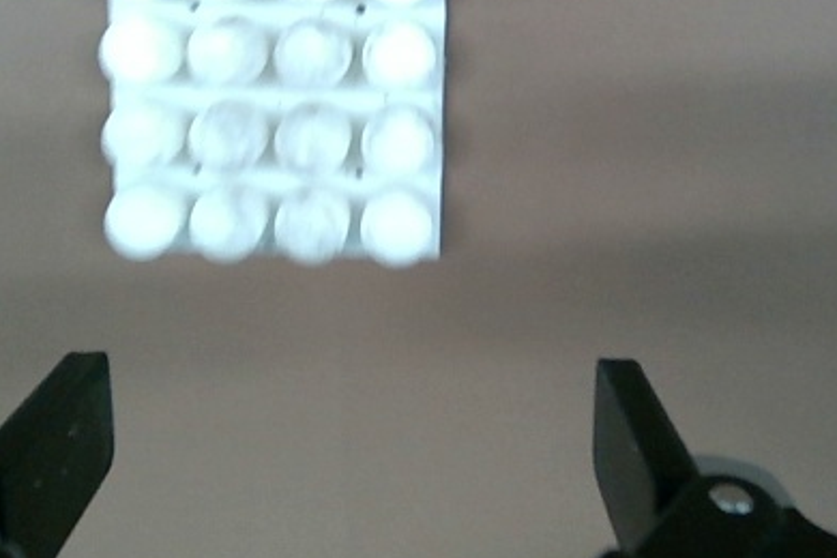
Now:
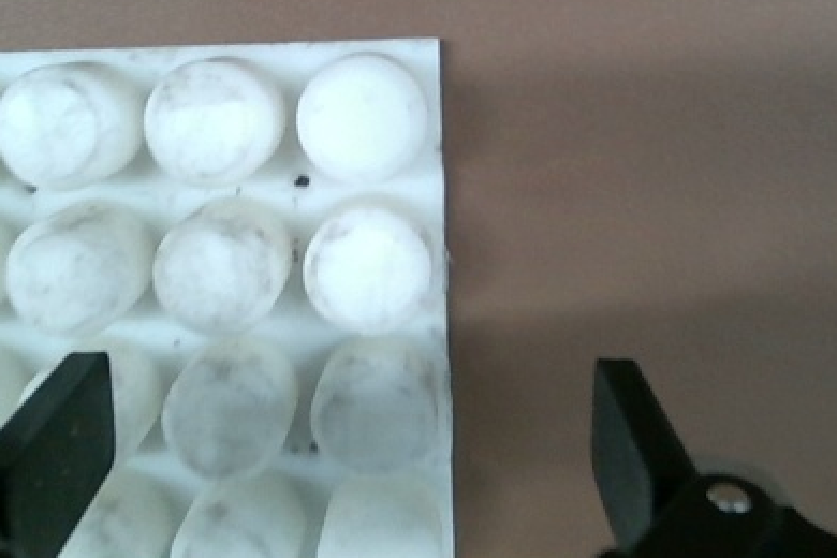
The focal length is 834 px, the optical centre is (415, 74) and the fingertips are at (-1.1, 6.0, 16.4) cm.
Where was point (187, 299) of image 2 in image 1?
[293, 70]
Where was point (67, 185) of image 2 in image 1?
[226, 0]
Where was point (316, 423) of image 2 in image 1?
[364, 144]
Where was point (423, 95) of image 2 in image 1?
out of view
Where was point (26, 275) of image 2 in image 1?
[199, 51]
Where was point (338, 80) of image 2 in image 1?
out of view
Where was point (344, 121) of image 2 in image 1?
out of view
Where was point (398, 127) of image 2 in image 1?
out of view
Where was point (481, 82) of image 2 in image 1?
out of view
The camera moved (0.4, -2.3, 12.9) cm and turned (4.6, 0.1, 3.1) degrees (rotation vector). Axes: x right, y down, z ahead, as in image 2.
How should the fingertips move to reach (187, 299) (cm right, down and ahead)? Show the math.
Same point in image 1: (293, 70)
Lens distortion: small
Corrected for the turn = (293, 70) rotated by (-4.6, -0.1, -3.1) degrees = (293, 144)
Shift in y = 144 − 299 = -155 px
Pixels from centre = 144 − 74 = 70 px
Depth = (focal length × move down − pixels from centre × move ahead) / shift = (834 × (-2.3) − 70 × 12.9) / (-155) = (-1918.2 − 903) / (-155) = -2821.2 / (-155) = 18.2 cm
Right of the camera = (x − centre x) × depth / focal length = (187 − 415) × 18.2 / 834 = -5.0 cm
Down from the camera = (y − centre y) × depth / focal length = (299 − 74) × 18.2 / 834 = 4.9 cm
From the fingertips = (right, down, depth) − fingertips = (-5.0, 4.9, 18.2) − (-1.1, 6.0, 16.4) = (-3.9, -1.1, 1.8) cm
If I closed now, would that point be between the fingertips? no
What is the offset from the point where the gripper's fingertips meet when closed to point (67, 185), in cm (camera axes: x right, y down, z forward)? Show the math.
Same point in image 1: (226, 0)
Lens distortion: small
Corrected for the turn = (226, 0) rotated by (-4.6, -0.1, -3.1) degrees = (223, 77)
Shift in x = 223 − 67 = 156 px
Pixels from centre = 223 − 415 = -192 px
Depth = (focal length × move right − pixels from centre × move ahead) / shift = (834 × 0.4 − (-192) × 12.9) / 156 = (333.6 − (-2476.8)) / 156 = 2810.4 / 156 = 18.0 cm
Right of the camera = (x − centre x) × depth / focal length = (67 − 415) × 18.0 / 834 = -7.5 cm
Down from the camera = (y − centre y) × depth / focal length = (185 − 74) × 18.0 / 834 = 2.4 cm
From the fingertips = (right, down, depth) − fingertips = (-7.5, 2.4, 18.0) − (-1.1, 6.0, 16.4) = (-6.4, -3.6, 1.6) cm
If I closed now, would that point be between the fingertips? no
